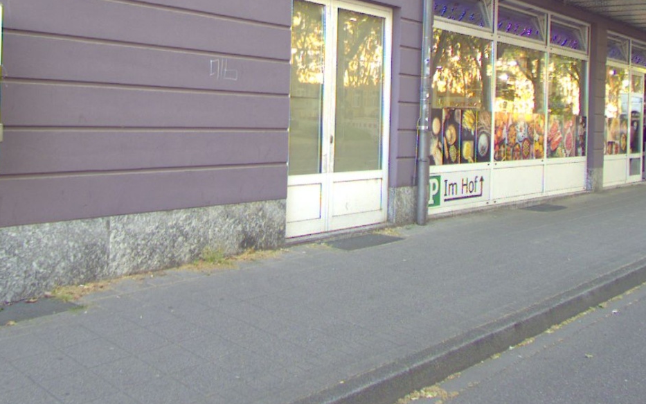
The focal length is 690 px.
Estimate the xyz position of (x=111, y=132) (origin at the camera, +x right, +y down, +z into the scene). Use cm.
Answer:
(-157, -49, 493)

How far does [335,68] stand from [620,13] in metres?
8.81

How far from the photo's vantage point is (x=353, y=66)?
7533 mm

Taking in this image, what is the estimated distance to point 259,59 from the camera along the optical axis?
611cm

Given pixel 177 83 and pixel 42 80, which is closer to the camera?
pixel 42 80

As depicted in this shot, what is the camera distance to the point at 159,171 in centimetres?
532

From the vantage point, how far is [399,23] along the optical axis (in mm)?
7996

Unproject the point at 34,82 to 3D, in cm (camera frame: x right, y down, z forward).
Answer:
(-195, -77, 438)

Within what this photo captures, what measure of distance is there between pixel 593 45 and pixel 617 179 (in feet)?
9.26

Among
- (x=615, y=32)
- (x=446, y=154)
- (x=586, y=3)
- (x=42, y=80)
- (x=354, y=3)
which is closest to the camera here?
(x=42, y=80)

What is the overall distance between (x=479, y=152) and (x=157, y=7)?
5.92 m

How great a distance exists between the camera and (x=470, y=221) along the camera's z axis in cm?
887

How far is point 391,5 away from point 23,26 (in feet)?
15.5

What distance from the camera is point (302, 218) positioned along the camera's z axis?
697 cm

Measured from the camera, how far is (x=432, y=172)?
875 centimetres

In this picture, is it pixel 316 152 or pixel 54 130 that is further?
pixel 316 152

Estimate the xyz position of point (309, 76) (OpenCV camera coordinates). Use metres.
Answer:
(-0.14, -1.23, 6.98)

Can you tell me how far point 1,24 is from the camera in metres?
3.90

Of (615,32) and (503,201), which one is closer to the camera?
(503,201)

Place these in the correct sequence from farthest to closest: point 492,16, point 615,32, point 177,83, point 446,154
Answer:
point 615,32 > point 492,16 > point 446,154 > point 177,83

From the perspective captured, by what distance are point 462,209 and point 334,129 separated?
2850 millimetres

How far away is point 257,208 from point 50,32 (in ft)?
8.32

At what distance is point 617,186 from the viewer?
1437 cm
